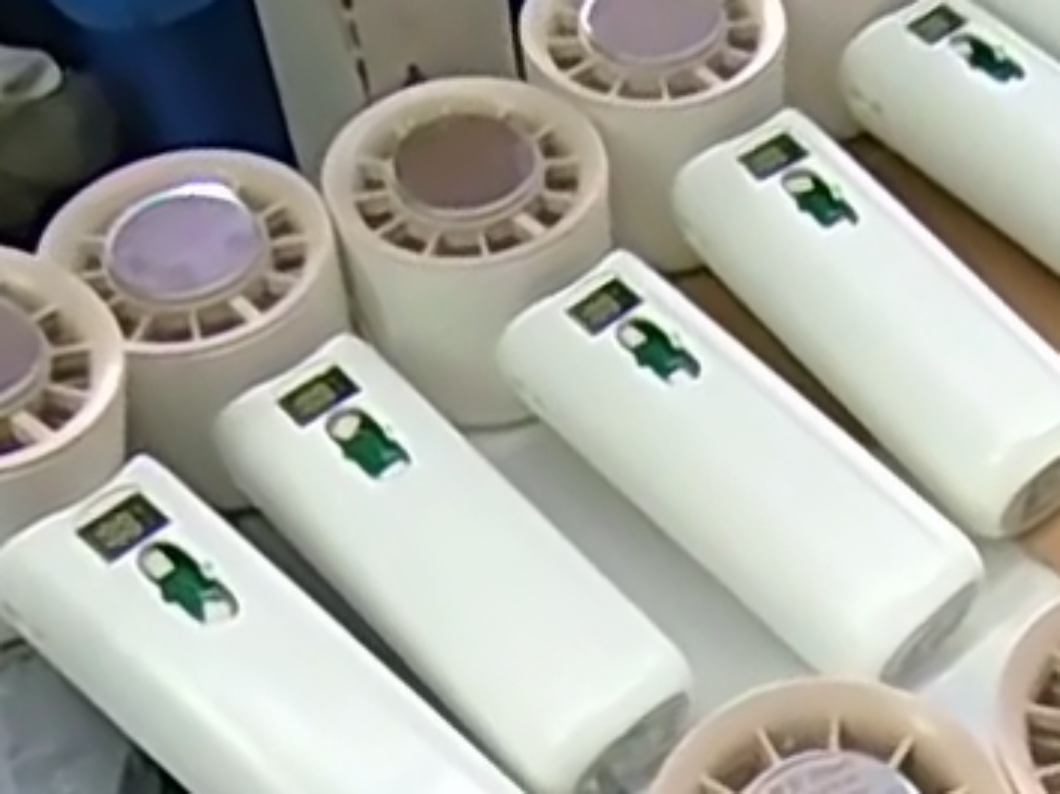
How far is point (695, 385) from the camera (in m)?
0.350
